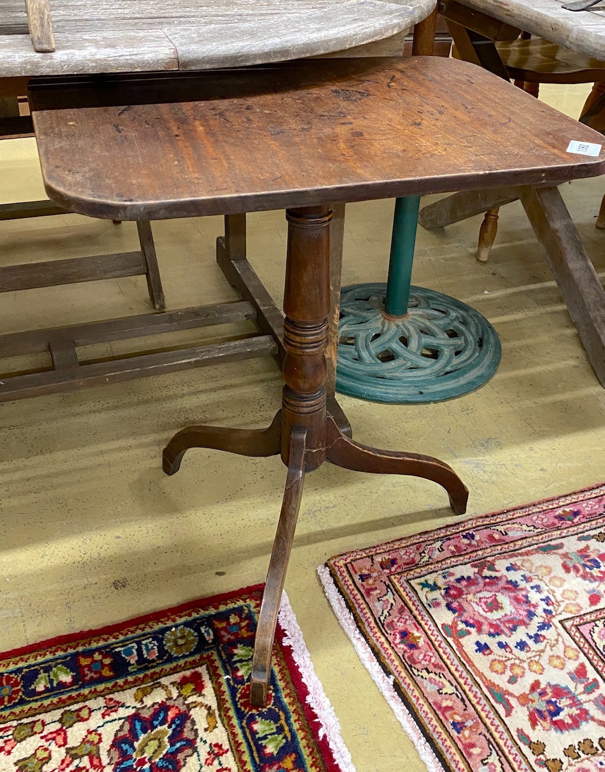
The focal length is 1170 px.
Is the pierced circular iron base at pixel (412, 348) small enough across to fit a 81 centimeters opening?
(A) Yes (B) No
A
teleop here, will the green painted pole fit between the pads at 2.9 centimeters open?
(A) Yes (B) No
B
What distance is the green painted pole from the camera at?
(A) 313 centimeters (B) 444 centimeters
A
